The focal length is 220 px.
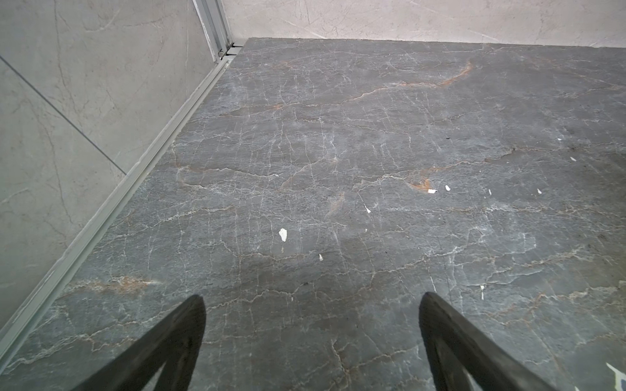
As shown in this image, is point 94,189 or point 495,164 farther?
point 94,189

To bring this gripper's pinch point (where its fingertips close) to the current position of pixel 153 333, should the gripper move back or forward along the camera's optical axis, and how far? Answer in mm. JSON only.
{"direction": "back", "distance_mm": 23}

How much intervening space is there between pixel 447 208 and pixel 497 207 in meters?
0.04

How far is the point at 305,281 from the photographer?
15.3 cm

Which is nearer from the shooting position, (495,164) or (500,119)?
(495,164)

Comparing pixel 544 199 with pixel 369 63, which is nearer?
pixel 544 199

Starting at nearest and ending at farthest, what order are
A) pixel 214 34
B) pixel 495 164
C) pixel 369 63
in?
pixel 495 164
pixel 369 63
pixel 214 34

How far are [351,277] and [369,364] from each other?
0.152ft

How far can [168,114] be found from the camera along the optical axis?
0.33 meters

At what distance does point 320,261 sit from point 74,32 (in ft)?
1.05

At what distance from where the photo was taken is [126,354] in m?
0.06

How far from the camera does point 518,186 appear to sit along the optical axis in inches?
7.41

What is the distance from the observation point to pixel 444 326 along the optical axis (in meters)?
0.08

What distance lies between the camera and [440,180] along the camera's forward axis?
0.644 ft

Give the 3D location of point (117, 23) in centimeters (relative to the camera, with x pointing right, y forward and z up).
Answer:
(-22.6, 25.4, 18.1)

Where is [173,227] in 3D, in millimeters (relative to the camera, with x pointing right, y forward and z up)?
(-117, 185, -30)

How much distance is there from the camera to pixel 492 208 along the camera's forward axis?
178 mm

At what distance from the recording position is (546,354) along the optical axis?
0.12 metres

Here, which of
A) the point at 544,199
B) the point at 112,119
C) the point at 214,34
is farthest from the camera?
the point at 214,34

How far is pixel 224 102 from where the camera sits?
0.952ft

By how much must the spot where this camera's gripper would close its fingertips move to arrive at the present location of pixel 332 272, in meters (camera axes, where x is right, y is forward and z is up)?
(0.015, 0.062, -0.004)

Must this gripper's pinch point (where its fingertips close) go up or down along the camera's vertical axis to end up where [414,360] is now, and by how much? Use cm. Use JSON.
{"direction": "down", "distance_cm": 4.1}

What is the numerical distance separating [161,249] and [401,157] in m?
0.22

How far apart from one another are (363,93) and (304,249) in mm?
207

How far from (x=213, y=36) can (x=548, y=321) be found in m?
0.53

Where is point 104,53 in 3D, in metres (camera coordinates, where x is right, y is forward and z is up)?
(-0.234, 0.246, 0.143)

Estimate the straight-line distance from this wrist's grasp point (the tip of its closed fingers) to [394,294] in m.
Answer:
0.08
